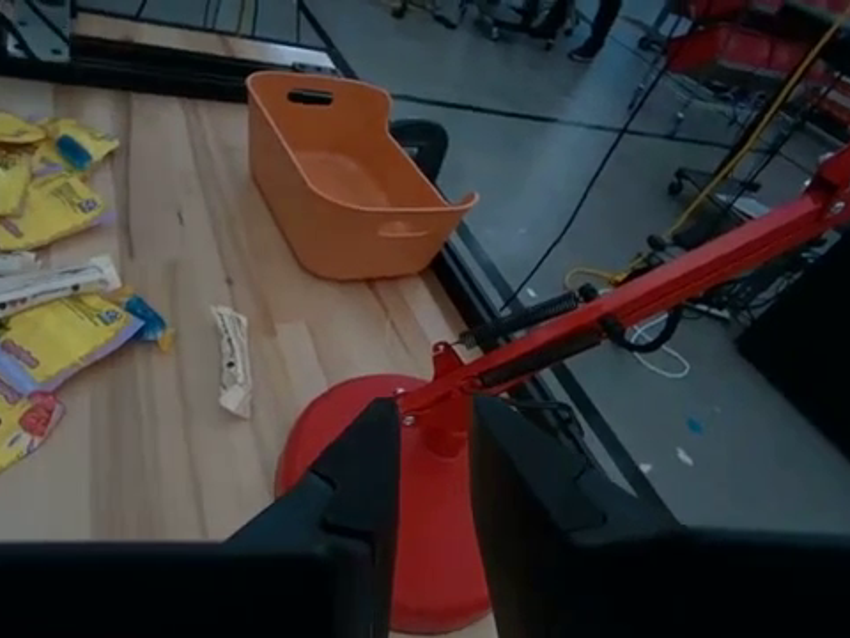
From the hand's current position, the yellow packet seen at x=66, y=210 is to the left.
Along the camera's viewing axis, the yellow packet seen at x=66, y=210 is 40.5 cm out.
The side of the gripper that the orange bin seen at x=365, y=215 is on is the left.
